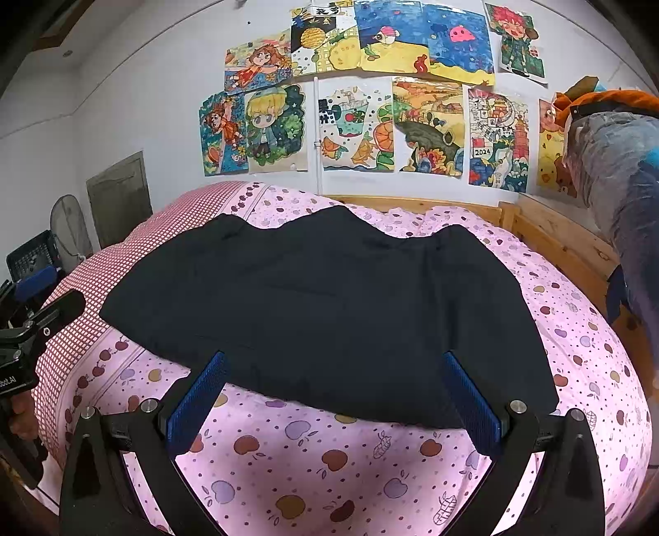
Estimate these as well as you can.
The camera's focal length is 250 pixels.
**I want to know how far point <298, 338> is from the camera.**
It's 0.196 metres away.

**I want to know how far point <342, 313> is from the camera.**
It's 0.212 metres away.

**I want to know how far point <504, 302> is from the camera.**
It's 0.219 metres away.

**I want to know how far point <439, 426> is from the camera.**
It's 0.172 metres away.

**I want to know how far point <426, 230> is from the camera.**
It's 0.583 metres away.

